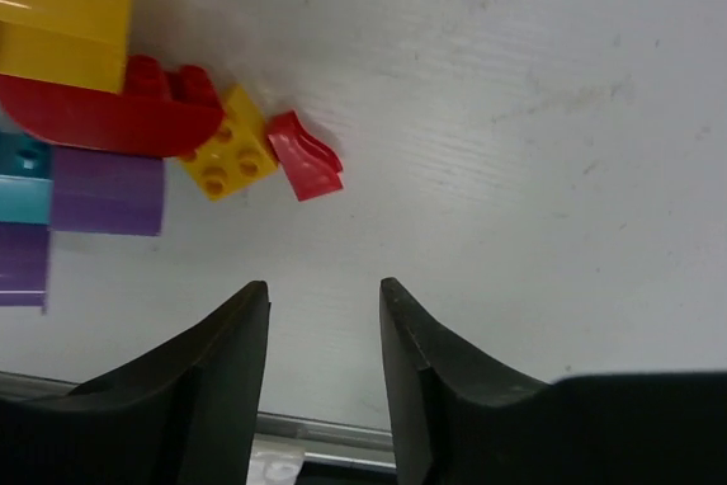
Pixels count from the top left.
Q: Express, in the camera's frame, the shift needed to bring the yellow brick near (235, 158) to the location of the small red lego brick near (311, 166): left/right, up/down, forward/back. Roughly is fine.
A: Right 3 centimetres / down 0 centimetres / forward 1 centimetre.
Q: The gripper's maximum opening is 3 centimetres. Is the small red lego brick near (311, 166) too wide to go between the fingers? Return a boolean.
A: False
